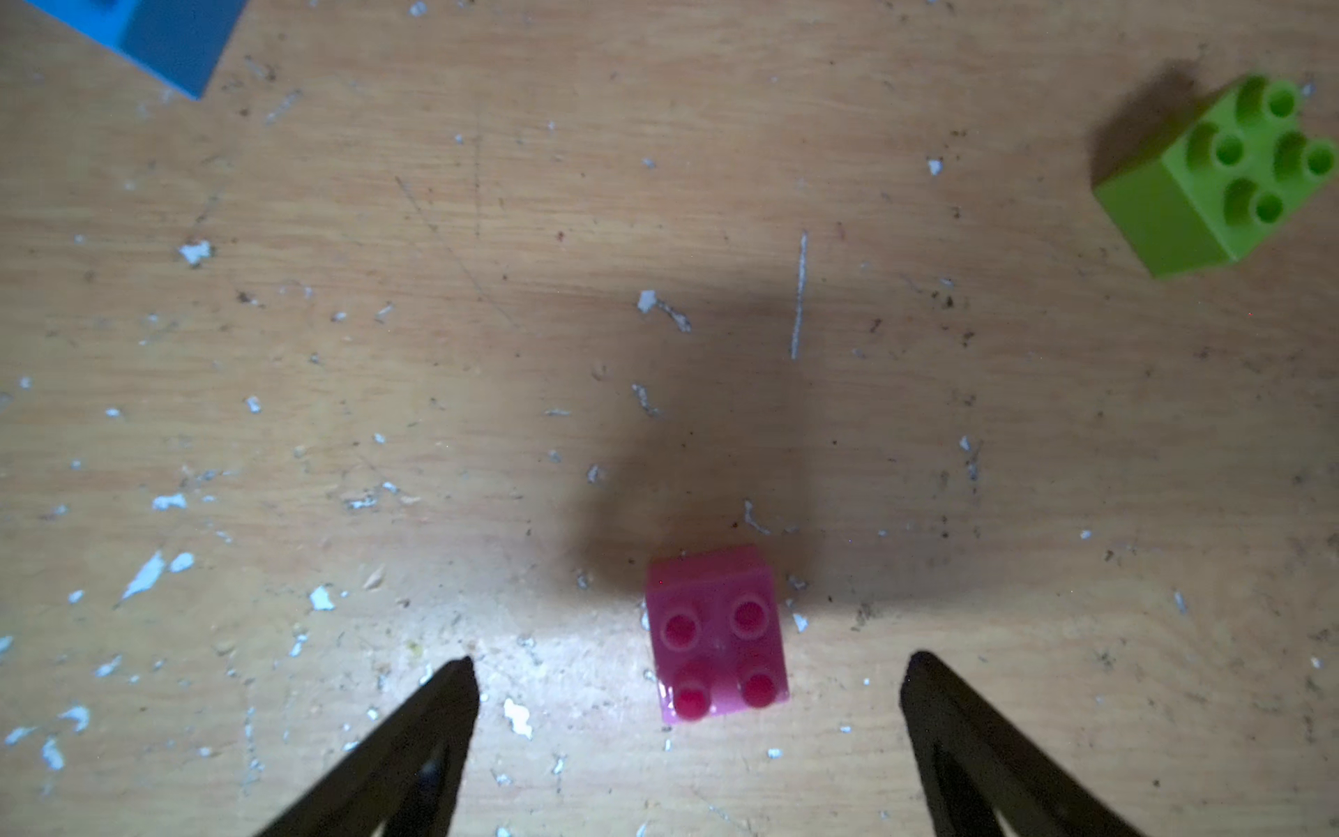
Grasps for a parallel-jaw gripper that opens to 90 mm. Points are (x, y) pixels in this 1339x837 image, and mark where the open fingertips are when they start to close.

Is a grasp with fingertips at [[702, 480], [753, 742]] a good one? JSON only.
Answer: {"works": true}

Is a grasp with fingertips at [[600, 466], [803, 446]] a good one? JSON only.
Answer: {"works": false, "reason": "misses"}

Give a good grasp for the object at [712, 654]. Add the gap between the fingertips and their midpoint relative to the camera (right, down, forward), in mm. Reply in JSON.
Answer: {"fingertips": [[611, 635], [807, 598]], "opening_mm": 54, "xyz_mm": [9, 50, 126]}

